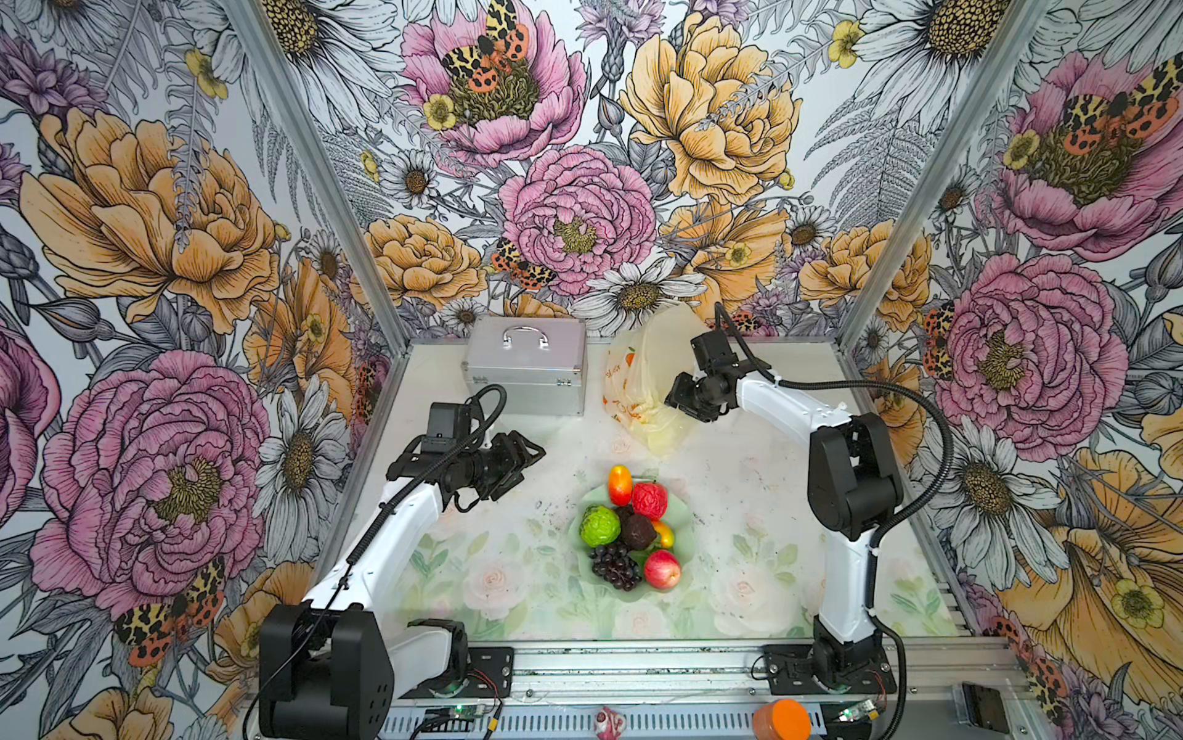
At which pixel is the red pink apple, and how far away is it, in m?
(661, 565), 0.765 m
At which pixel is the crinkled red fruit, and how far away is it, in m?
(649, 499), 0.851 m
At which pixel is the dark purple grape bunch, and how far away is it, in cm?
(613, 563), 79.8 cm
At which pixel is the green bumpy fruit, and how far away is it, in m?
(599, 524), 0.807 m
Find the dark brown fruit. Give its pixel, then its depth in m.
(638, 533), 0.804 m
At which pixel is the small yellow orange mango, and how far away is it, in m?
(666, 536), 0.844 m
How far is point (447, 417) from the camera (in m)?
0.66
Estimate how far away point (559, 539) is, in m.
0.90
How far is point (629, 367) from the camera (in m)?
1.09
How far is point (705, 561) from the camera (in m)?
0.87
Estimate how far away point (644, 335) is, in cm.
108.7
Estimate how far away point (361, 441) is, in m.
1.09
